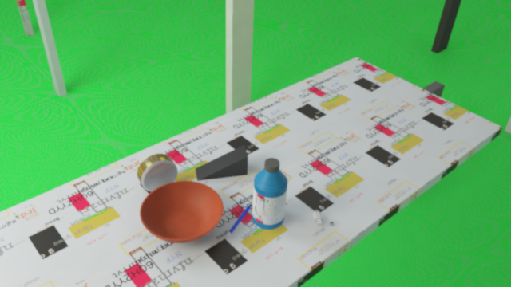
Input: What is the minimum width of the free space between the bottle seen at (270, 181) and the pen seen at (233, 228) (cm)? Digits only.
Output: 1.2
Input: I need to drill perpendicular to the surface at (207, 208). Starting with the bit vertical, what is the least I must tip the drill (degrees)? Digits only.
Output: 42
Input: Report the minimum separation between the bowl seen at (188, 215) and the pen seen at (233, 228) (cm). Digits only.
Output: 3.1
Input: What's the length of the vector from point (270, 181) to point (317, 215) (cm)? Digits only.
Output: 15.5
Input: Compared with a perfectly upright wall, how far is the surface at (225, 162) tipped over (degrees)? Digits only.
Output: 65
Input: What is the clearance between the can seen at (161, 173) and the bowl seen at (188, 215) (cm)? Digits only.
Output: 3.1
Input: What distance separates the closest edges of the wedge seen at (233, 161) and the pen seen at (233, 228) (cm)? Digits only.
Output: 9.9
